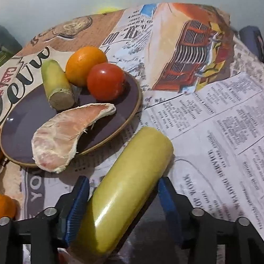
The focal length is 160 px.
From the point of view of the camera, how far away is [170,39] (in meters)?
0.262

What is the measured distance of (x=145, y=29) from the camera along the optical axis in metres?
0.310

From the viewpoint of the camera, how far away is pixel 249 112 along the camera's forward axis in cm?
14.5

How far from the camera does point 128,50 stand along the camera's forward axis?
27.8cm

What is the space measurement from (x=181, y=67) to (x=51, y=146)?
0.200 meters

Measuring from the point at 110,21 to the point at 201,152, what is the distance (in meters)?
0.449

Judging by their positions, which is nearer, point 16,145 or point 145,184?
point 145,184

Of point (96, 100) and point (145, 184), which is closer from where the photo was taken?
point (145, 184)

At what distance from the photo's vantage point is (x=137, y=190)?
0.104 metres

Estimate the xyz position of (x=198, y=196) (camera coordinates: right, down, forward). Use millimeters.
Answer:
(53, 49, 112)

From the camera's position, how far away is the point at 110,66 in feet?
0.584

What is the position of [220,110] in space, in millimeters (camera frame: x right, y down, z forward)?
(96, -25, 156)

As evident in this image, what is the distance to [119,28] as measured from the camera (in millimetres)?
361

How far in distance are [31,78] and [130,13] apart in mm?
340

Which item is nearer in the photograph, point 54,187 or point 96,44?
point 54,187

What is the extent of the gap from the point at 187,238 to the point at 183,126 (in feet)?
0.362

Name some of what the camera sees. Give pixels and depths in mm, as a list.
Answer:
- tomato (105,81): 172 mm
- plate (27,114): 206 mm
- yellow stalk (124,198): 99 mm
- printed tablecloth (246,130): 135 mm

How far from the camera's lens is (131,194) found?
0.102 m
